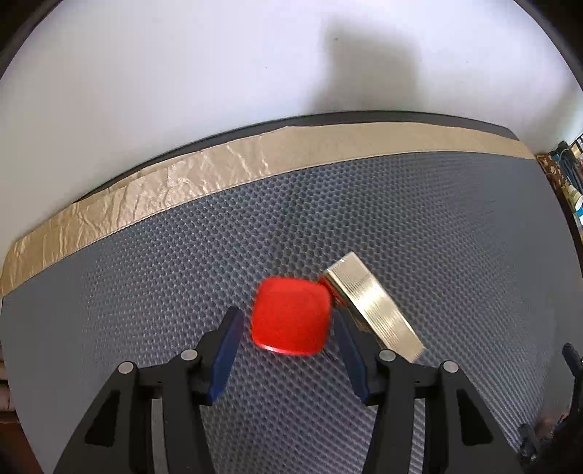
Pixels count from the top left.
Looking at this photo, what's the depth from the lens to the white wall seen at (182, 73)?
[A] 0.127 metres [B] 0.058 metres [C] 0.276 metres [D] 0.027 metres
[A]
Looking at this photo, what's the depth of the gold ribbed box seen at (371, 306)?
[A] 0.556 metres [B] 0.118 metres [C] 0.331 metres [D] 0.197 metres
[B]
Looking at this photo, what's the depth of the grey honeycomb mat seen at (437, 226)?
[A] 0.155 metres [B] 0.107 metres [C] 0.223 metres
[A]
